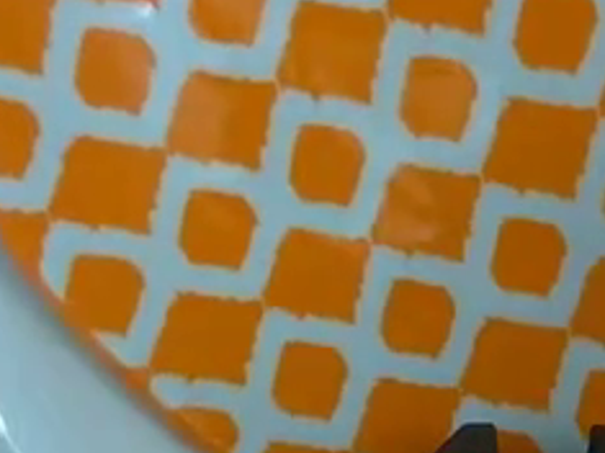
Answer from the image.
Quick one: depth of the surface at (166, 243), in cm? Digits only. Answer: 10.5
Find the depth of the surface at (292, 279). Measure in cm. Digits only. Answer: 10.2
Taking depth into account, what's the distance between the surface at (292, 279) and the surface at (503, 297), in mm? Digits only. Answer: 25
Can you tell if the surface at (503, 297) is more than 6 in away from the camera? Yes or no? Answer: No
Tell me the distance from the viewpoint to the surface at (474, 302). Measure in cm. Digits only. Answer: 9.8
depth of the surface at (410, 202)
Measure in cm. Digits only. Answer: 9.9
